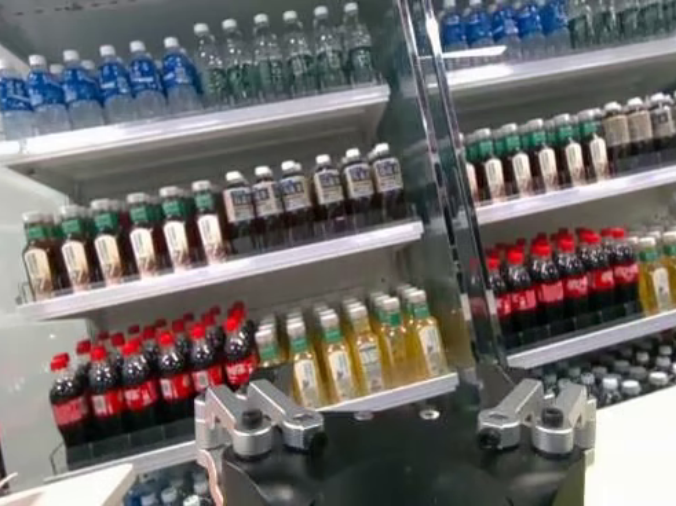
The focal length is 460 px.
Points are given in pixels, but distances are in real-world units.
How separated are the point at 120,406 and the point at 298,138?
78.6 centimetres

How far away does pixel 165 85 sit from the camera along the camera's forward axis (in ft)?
3.451

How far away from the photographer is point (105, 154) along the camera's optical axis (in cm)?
107.4

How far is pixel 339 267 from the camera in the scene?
130.5cm

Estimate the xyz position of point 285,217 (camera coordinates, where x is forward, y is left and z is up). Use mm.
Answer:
(1051, 118, 80)

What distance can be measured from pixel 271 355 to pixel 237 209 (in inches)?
12.96

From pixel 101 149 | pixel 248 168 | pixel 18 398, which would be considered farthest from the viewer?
pixel 248 168

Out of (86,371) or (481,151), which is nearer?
(86,371)

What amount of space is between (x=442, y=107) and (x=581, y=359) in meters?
0.831

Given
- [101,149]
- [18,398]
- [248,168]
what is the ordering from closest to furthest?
1. [18,398]
2. [101,149]
3. [248,168]

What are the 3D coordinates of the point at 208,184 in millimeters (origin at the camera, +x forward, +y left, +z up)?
(1026, 286, 151)

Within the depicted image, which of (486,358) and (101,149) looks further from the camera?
(101,149)

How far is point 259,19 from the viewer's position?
1.085 metres

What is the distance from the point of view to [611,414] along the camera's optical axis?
0.516m

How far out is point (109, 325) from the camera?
1262 mm

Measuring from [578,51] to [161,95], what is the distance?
40.85 inches

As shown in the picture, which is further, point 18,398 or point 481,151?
point 481,151

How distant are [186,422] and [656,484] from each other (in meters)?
0.859

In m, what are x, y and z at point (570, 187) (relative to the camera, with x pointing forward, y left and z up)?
(1.096, -0.576, 0.162)

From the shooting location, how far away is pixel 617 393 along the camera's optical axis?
1.047 metres

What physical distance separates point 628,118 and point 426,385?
0.857m

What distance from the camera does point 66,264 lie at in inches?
38.94

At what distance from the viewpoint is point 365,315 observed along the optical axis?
1.028m
